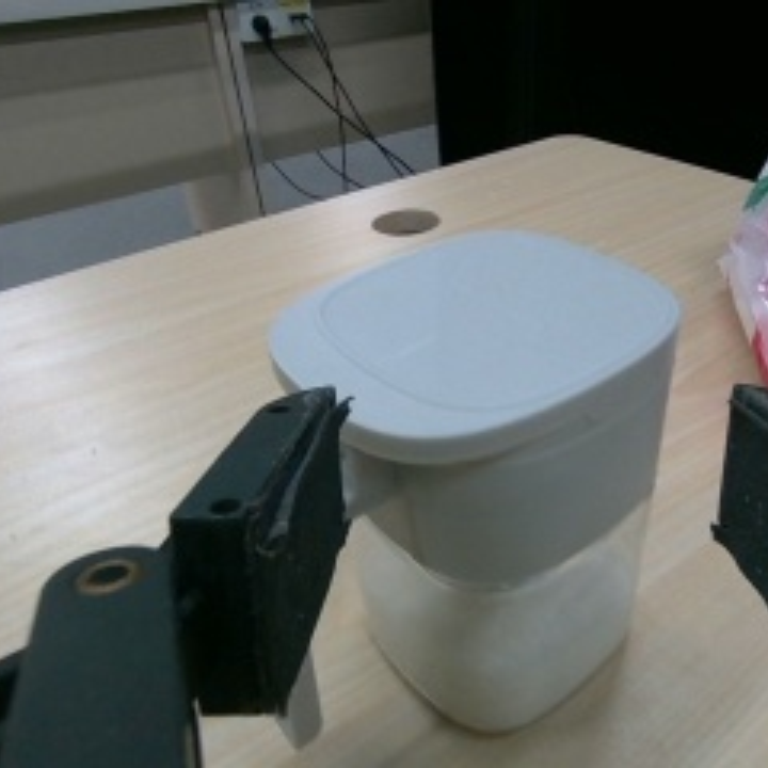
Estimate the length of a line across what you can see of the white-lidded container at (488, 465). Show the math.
Actual span ~ 13.0 cm
Edge pixels: (441, 240), (596, 671)
Apparent span = sqrt((596 - 441)**2 + (671 - 240)**2) = 458 px
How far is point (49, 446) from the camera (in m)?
0.30
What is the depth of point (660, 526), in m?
0.26
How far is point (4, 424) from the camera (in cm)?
31.4
